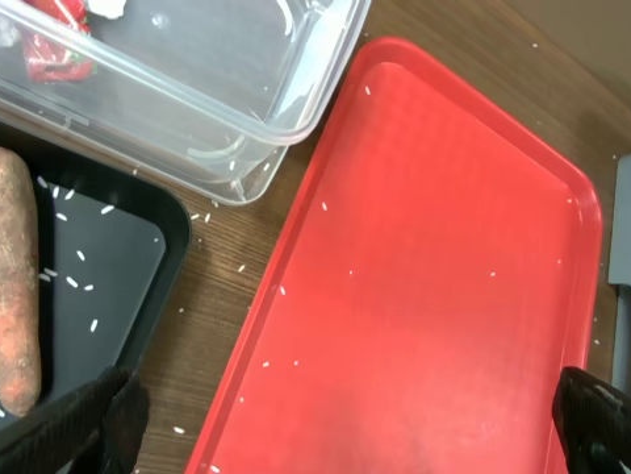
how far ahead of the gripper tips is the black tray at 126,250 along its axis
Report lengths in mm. 144 mm
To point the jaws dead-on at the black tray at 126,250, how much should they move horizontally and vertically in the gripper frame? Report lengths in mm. 127 mm to the left, 41 mm down
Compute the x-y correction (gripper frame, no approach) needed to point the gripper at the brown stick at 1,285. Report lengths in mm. 165 mm to the left, 36 mm down
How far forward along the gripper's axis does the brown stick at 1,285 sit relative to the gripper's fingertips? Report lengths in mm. 99 mm
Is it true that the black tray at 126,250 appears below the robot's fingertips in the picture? no
